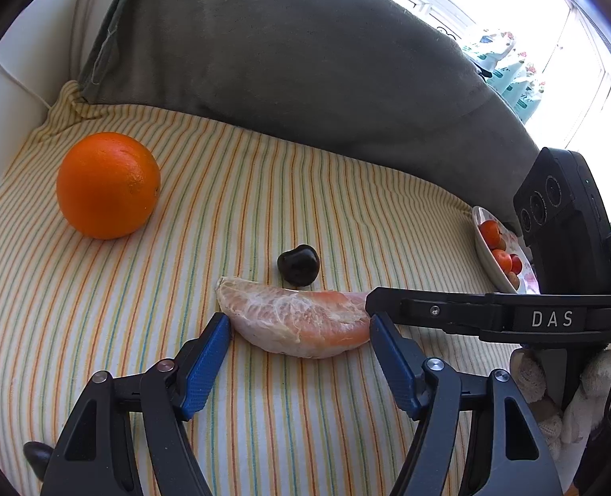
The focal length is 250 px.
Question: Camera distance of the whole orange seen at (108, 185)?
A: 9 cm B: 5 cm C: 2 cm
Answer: A

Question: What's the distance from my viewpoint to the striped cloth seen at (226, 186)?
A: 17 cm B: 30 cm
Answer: A

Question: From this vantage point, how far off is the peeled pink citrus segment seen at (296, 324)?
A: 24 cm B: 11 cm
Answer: B

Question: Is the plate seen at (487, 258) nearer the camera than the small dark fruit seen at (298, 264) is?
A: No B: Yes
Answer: A

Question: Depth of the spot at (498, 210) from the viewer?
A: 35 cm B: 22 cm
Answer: A

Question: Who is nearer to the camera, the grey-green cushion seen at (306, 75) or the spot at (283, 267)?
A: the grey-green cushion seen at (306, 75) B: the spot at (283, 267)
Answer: B

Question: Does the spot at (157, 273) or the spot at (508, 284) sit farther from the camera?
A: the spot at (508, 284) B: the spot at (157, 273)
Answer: A

